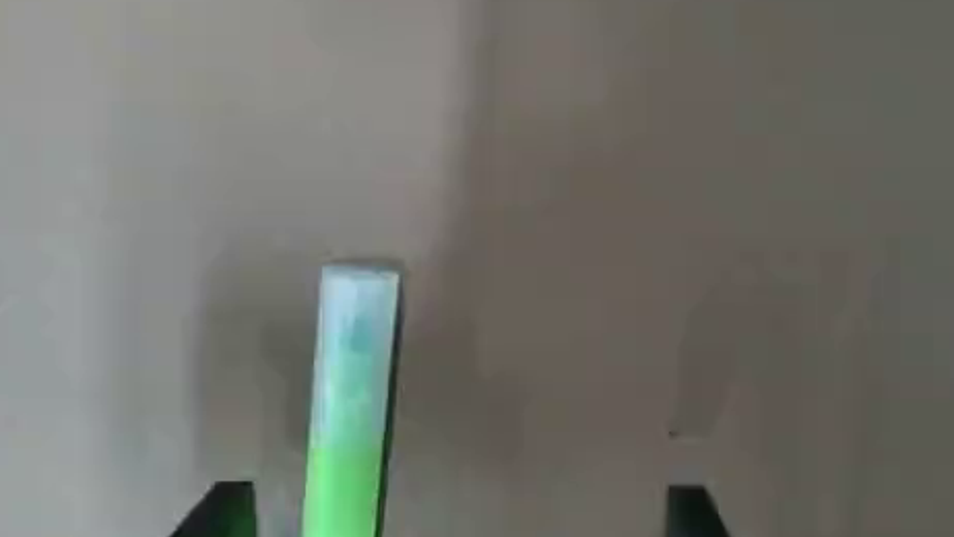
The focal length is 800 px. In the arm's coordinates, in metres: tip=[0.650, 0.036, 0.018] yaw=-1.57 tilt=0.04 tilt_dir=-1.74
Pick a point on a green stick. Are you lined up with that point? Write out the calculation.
Green stick: at (343, 492)
Spot straight below the gripper: (466, 481)
Gap right in the image ≈ -0.024 m
Gap up in the image ≈ 0.003 m
Image right, in the arm's axes = (cos(yaw), sin(yaw)) = (cos(-1.57), sin(-1.57)) = (0.001, -1.000)
Image up, in the arm's axes = (-sin(yaw), cos(yaw)) = (1.000, 0.001)
Move = gap right × image right + gap up × image up = -0.024 × (0.001, -1.000) + 0.003 × (1.000, 0.001) = (0.003, 0.024) m
New position = tip + move = (0.650, 0.036) + (0.003, 0.024) = (0.653, 0.060) m
Length of the move = √(0.003² + 0.024²) = 0.024 m
Lined up (within 0.02 m)? 0.024 ≥ 0.02, so no
